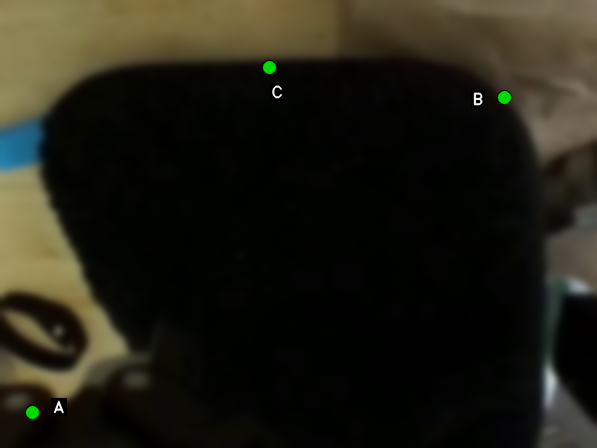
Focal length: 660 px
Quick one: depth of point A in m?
0.100 m.

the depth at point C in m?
0.191 m.

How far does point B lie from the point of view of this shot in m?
0.193 m.

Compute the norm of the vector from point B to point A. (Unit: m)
0.150 m.

